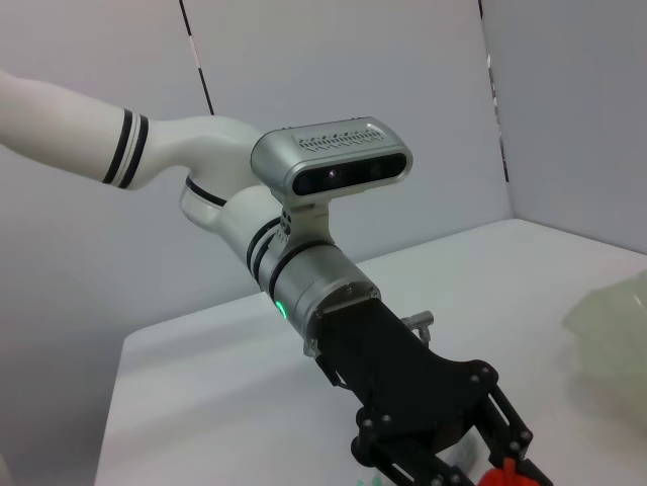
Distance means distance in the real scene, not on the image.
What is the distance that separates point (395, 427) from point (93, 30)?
67.6 cm

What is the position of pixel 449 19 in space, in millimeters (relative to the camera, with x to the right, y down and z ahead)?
(168, -316, 869)

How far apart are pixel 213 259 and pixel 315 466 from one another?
472mm

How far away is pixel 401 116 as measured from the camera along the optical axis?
88.6cm

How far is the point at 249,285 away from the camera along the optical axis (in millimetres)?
894

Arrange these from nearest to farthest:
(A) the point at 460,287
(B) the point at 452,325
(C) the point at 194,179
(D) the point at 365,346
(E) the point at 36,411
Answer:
(D) the point at 365,346
(C) the point at 194,179
(B) the point at 452,325
(A) the point at 460,287
(E) the point at 36,411

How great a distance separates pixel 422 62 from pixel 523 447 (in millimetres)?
660

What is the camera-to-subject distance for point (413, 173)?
35.81 inches

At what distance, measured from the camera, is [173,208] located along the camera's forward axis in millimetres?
847

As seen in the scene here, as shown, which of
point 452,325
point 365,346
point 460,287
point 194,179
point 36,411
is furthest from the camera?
point 36,411

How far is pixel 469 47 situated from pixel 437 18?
0.063 meters

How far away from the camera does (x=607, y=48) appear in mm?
659

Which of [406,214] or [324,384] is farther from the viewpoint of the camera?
[406,214]

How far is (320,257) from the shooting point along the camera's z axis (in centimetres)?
41.8

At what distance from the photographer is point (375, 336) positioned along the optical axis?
0.369 meters

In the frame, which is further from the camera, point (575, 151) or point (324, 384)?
point (575, 151)

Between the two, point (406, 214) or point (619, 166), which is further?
point (406, 214)

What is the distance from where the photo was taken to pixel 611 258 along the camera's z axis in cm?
70.8

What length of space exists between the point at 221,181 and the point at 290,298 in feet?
0.535

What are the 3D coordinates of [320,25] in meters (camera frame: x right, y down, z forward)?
(-0.013, -0.296, 0.833)

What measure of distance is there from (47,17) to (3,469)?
55.1 centimetres

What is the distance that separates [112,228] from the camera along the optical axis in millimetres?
835

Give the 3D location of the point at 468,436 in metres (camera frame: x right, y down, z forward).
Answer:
(0.099, 0.138, 0.443)
